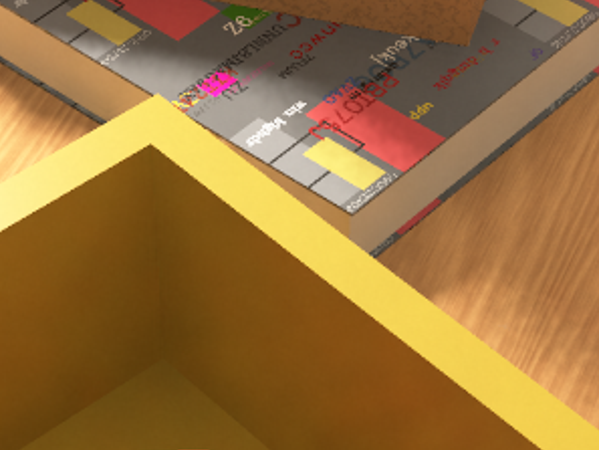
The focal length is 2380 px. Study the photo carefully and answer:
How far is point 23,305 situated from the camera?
1.781 feet

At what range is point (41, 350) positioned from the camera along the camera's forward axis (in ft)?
1.826

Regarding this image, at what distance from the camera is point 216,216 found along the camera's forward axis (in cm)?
53.6

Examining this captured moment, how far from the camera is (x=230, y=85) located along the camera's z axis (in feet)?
2.091

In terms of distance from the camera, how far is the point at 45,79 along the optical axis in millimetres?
671

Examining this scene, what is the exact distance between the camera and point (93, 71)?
652mm
